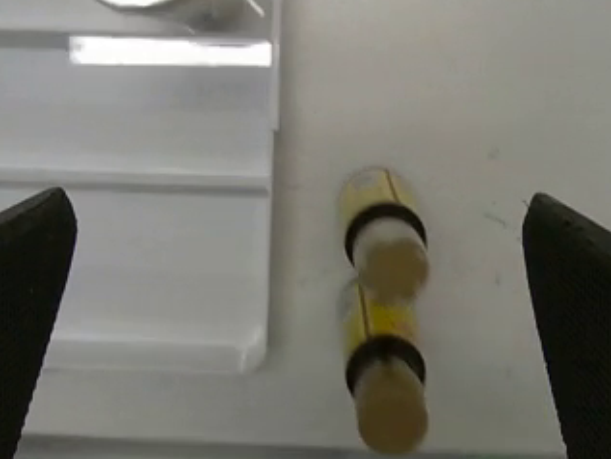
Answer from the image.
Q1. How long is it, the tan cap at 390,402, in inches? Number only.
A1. 1.4

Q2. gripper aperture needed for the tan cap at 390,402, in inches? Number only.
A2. 1.0

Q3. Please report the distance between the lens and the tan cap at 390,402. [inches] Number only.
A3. 11.5

